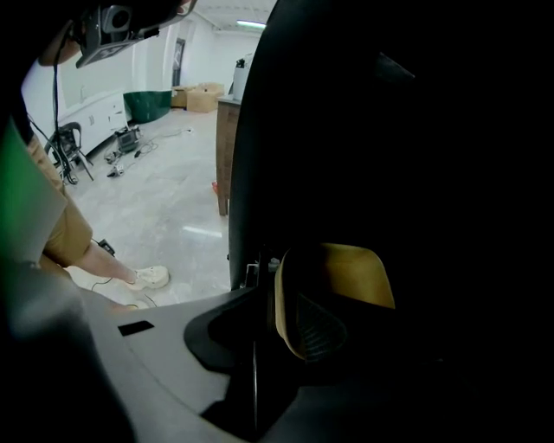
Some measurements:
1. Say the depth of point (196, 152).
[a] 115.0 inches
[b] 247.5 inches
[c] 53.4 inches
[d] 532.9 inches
c
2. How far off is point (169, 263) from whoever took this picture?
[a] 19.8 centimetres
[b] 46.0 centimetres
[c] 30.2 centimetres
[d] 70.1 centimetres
d
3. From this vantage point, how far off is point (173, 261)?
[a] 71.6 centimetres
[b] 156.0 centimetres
a
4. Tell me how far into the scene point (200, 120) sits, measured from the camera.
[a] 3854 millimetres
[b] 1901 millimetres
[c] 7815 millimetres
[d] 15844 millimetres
b
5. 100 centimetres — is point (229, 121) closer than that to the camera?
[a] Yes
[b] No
a
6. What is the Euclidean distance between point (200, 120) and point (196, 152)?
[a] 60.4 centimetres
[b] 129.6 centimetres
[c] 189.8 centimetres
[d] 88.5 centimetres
b
